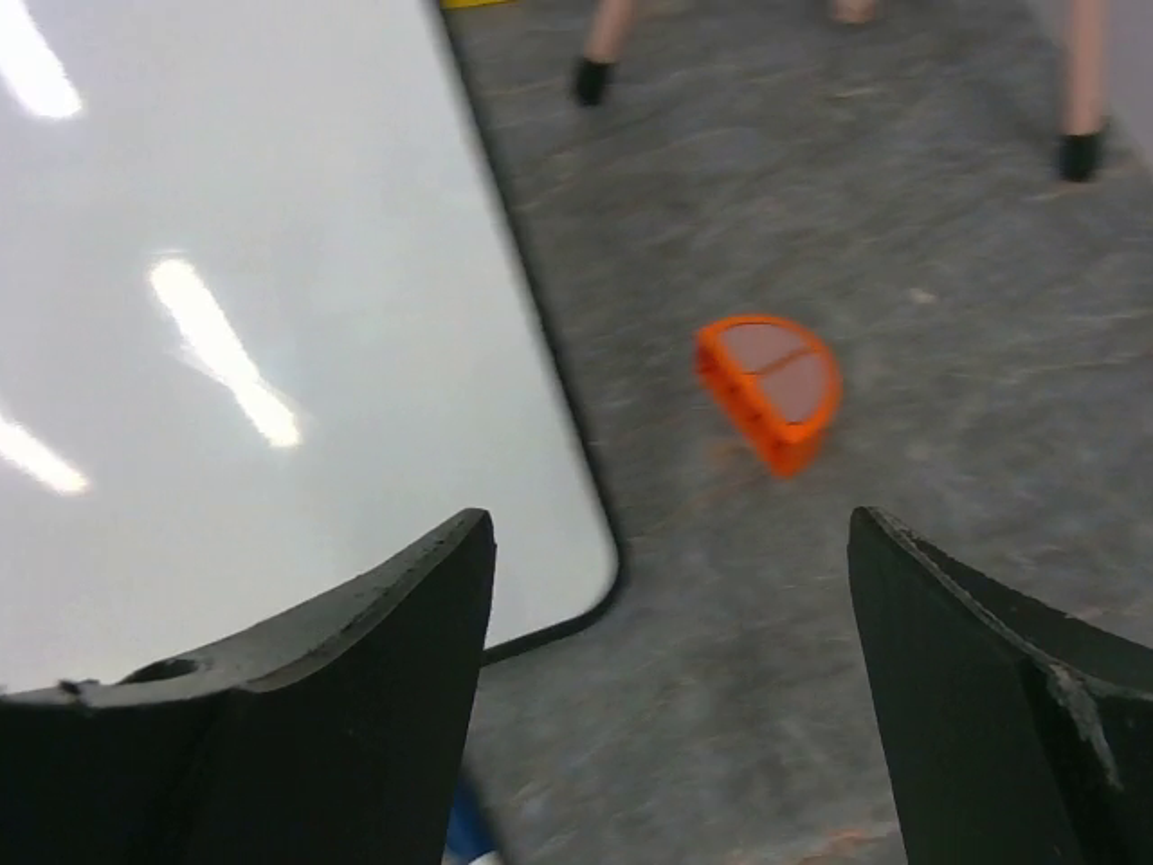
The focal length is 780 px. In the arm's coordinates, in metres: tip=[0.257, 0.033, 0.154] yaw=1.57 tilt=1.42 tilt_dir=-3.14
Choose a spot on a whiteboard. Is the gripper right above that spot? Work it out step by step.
Whiteboard: at (242, 377)
Where the gripper would land: (687, 695)
Error right in the picture ≈ -0.122 m
Error up in the picture ≈ 0.062 m
Picture right, in the arm's axes = (cos(yaw), sin(yaw)) = (cos(1.57), sin(1.57)) = (0.001, 1.000)
Picture up, in the arm's axes = (-sin(yaw), cos(yaw)) = (-1.000, 0.001)
Move = error right * picture right + error up * picture up = -0.122 * (0.001, 1.000) + 0.062 * (-1.000, 0.001) = (-0.062, -0.122) m
Goal = tip + move = (0.257, 0.033) + (-0.062, -0.122) = (0.195, -0.089) m
Distance to move = sqrt((-0.062)^2 + (-0.122)^2) = 0.137 m
Lined up (within 0.02 m)? 0.137 >= 0.02, so no
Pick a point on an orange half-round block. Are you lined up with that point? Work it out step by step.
Orange half-round block: at (766, 368)
Where the gripper would land: (687, 695)
Error right in the picture ≈ 0.032 m
Error up in the picture ≈ 0.117 m
Picture right, in the arm's axes = (cos(yaw), sin(yaw)) = (cos(1.57), sin(1.57)) = (0.001, 1.000)
Picture up, in the arm's axes = (-sin(yaw), cos(yaw)) = (-1.000, 0.001)
Move = error right * picture right + error up * picture up = 0.032 * (0.001, 1.000) + 0.117 * (-1.000, 0.001) = (-0.117, 0.032) m
Goal = tip + move = (0.257, 0.033) + (-0.117, 0.032) = (0.140, 0.065) m
Distance to move = sqrt((-0.117)^2 + 0.032^2) = 0.121 m
Lined up (within 0.02 m)? 0.121 >= 0.02, so no
